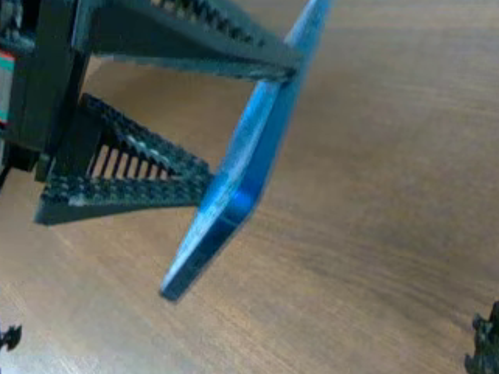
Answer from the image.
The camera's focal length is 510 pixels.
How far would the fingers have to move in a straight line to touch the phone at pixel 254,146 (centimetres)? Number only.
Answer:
6.6
